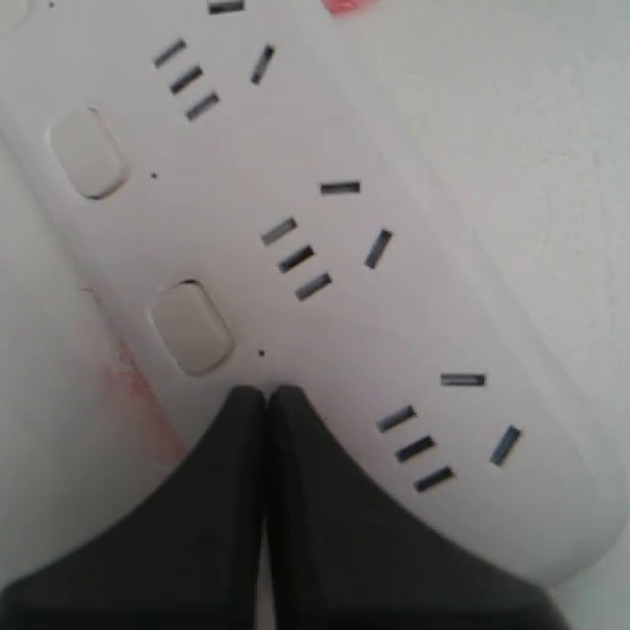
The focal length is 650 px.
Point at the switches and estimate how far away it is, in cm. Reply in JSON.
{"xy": [189, 327], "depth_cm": 13.3}
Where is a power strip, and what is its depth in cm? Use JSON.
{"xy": [393, 316], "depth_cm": 12.3}
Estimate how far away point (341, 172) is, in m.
0.125
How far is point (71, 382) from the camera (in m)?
0.149
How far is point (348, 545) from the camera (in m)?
0.067
